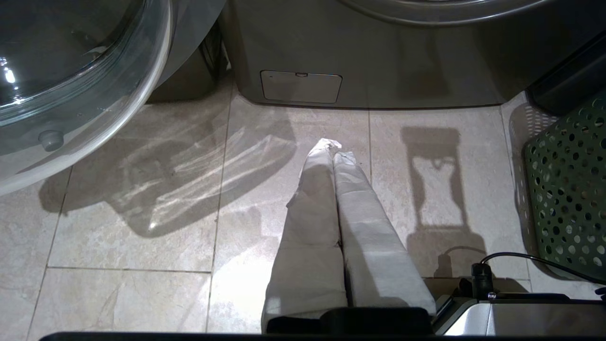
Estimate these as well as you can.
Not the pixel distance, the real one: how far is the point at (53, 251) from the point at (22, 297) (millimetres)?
96

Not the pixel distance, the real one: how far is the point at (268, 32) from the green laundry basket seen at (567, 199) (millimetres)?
624

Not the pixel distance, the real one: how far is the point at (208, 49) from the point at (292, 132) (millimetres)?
250

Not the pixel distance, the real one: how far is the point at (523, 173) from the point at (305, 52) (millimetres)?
579

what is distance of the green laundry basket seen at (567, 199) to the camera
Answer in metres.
0.577

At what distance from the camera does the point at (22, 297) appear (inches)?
23.8

